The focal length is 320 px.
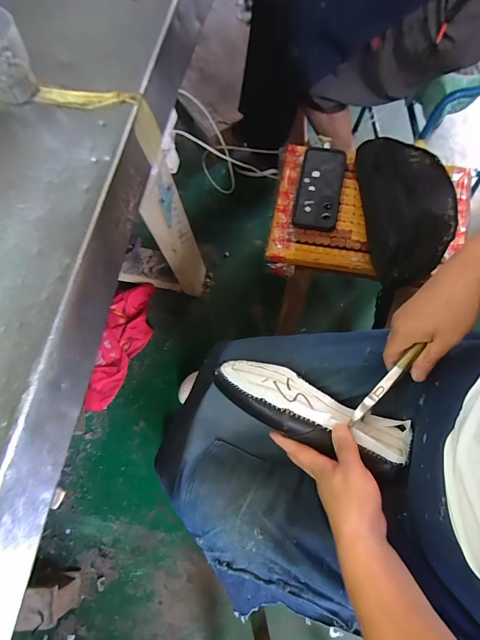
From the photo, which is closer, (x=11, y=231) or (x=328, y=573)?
(x=328, y=573)

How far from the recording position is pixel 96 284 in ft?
1.16

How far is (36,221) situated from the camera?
0.36 metres

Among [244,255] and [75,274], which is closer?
[75,274]

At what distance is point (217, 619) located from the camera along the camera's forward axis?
702 mm

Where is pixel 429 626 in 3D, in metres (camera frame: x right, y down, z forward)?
(0.155, 0.250, 0.193)

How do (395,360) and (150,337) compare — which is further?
(150,337)

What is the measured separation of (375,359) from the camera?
400 millimetres

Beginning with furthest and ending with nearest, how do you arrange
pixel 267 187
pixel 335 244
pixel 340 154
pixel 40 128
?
pixel 267 187, pixel 340 154, pixel 335 244, pixel 40 128

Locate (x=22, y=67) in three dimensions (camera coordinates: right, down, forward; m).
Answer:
(-0.210, -0.234, 0.407)

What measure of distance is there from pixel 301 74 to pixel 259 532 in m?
0.88

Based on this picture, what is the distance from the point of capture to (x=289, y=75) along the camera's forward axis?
2.635ft

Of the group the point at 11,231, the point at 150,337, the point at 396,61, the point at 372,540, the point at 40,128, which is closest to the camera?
the point at 372,540

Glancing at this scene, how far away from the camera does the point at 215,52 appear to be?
50.52 inches

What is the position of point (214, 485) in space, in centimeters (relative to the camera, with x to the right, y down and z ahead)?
(-3.1, 22.3, 37.9)

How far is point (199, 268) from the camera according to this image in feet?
3.38

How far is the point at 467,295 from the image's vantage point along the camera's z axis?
0.31 m

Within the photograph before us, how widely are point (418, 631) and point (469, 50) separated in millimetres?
965

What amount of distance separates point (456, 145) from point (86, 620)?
1.99m

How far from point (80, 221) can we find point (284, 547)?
0.41 metres

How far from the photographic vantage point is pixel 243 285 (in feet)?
3.81

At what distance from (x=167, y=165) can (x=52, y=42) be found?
28.0cm

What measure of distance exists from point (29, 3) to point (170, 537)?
101.4 cm
